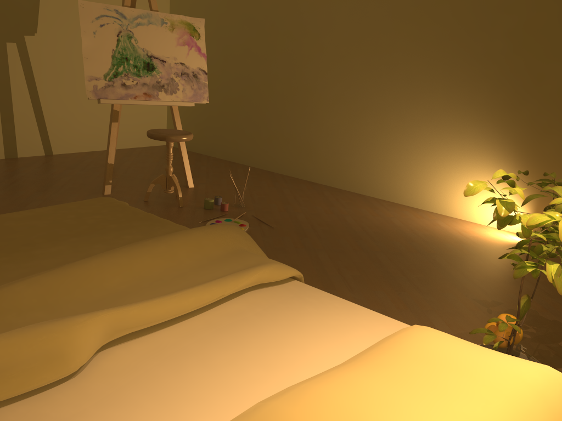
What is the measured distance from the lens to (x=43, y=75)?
15.9 feet

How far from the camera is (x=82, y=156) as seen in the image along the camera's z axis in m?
5.16

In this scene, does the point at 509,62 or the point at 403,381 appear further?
the point at 509,62

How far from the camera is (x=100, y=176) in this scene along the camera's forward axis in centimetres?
443

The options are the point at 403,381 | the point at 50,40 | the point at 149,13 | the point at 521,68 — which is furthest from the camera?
the point at 50,40

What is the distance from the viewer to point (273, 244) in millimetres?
3142

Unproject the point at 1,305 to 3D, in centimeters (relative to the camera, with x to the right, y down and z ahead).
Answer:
(-71, 24, 123)

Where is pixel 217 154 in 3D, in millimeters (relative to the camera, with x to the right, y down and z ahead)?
(-751, -666, 5765)

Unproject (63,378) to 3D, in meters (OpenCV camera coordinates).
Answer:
(-0.49, 0.38, 1.10)

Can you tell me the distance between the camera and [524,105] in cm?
371

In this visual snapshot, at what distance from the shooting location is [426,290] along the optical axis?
268 centimetres

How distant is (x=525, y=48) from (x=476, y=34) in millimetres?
387

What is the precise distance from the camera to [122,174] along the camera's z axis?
4.56 metres

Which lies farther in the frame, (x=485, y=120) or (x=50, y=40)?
(x=50, y=40)

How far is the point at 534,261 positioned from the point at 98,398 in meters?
3.08

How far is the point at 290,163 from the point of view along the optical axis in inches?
203

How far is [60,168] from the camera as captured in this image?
4.59 meters

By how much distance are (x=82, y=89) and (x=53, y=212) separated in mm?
3590

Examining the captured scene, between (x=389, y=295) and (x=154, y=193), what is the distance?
7.42 ft

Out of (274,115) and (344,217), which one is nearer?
(344,217)

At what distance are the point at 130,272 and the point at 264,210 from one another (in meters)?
2.38

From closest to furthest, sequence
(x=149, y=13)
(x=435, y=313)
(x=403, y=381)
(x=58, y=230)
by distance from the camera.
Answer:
(x=403, y=381)
(x=58, y=230)
(x=435, y=313)
(x=149, y=13)

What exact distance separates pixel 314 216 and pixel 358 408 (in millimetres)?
3005
